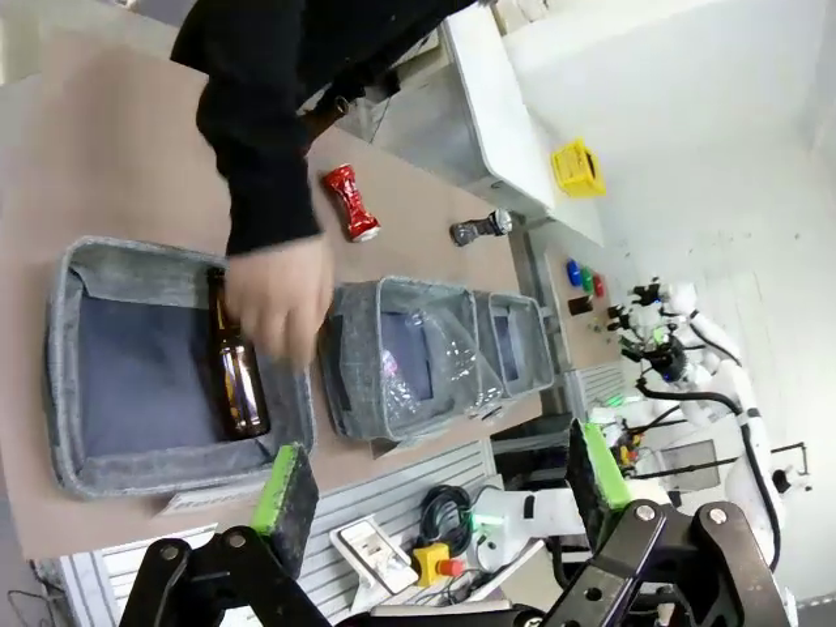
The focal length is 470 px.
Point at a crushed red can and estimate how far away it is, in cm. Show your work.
Pixel: (361, 225)
Edges: (334, 170), (368, 239)
Apparent size = √((368 − 334)² + (239 − 170)²) = 77 px
Physical size ≈ 12.5 cm
Depth = focal length × physical size ÷ apparent size = 470 × 12.5 ÷ 77 = 76.3 cm
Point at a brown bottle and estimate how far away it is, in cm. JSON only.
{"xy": [237, 378], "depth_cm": 48.8}
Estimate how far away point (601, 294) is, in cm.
276.7
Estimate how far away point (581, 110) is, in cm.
236.7
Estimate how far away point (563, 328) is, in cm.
207.0
